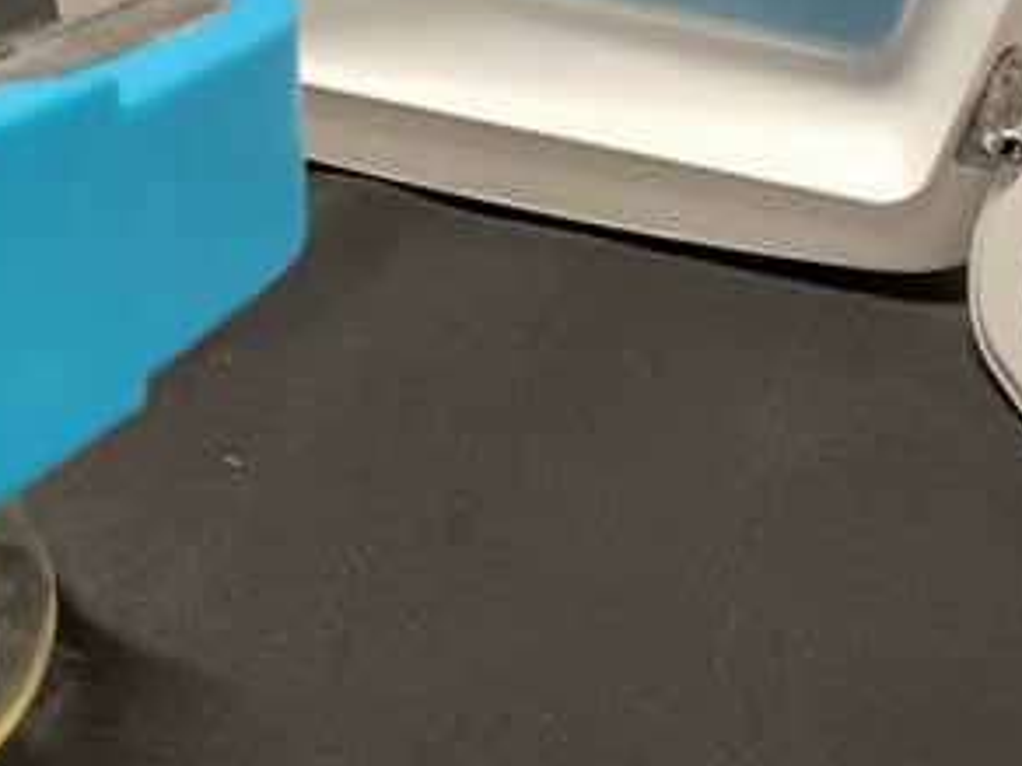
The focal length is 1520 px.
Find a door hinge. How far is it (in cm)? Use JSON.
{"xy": [1002, 145], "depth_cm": 37.5}
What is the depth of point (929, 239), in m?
0.41
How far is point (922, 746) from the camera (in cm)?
30.7
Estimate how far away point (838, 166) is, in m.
0.42
